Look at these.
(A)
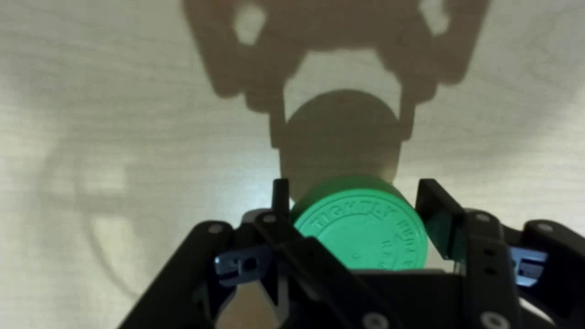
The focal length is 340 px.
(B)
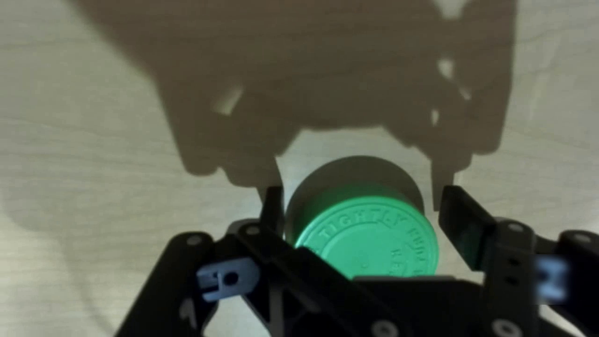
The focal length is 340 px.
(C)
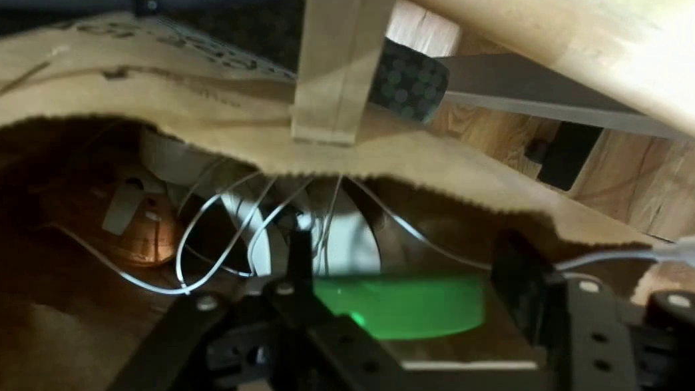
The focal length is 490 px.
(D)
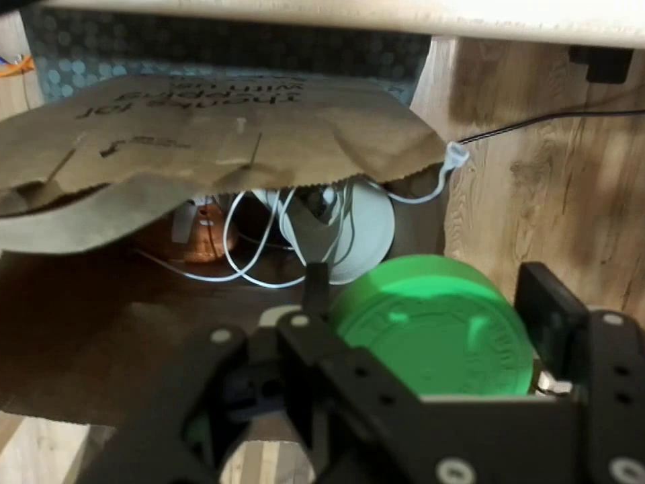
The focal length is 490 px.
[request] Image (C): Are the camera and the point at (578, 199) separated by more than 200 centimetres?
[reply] No.
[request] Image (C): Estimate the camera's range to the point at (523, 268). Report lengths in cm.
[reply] Roughly 14.7 centimetres.
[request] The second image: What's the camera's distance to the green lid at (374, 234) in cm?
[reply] Roughly 14.4 centimetres.
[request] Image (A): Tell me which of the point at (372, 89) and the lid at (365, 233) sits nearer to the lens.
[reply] The lid at (365, 233).
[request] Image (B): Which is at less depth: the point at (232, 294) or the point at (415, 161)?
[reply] The point at (232, 294).
